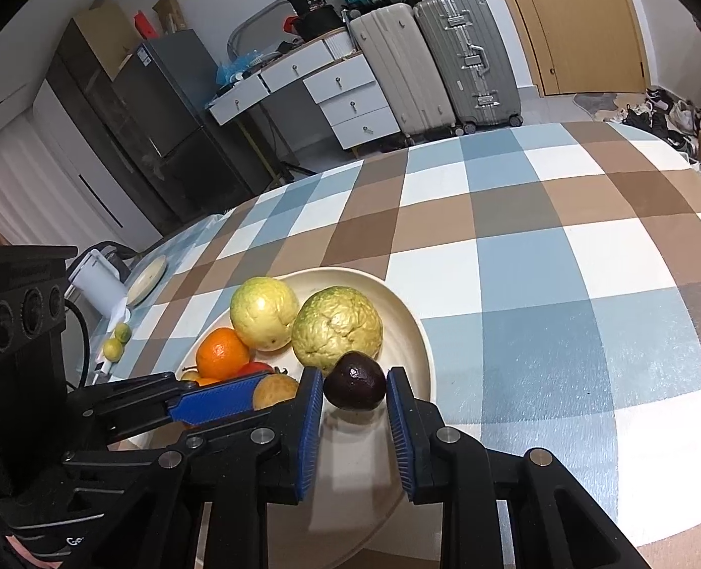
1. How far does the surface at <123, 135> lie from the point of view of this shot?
1809mm
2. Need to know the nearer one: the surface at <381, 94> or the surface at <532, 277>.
The surface at <532, 277>
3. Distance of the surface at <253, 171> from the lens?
1992mm
